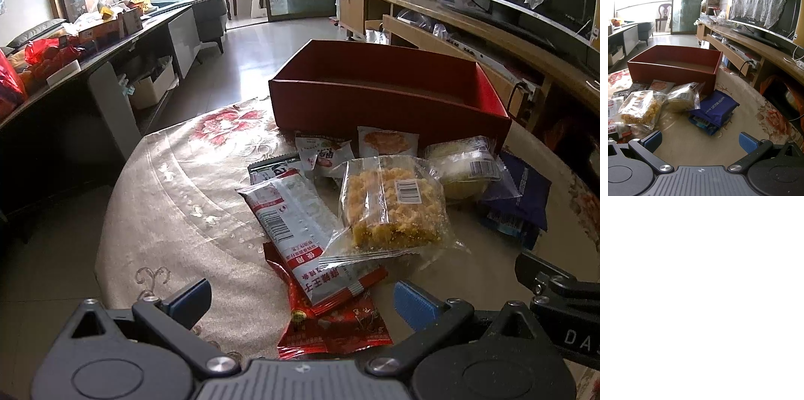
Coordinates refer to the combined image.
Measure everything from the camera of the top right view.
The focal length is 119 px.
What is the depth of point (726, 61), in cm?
79.5
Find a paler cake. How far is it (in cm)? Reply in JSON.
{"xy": [680, 100], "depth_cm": 22.8}
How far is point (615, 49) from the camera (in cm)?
78.4
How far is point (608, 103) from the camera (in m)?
0.22
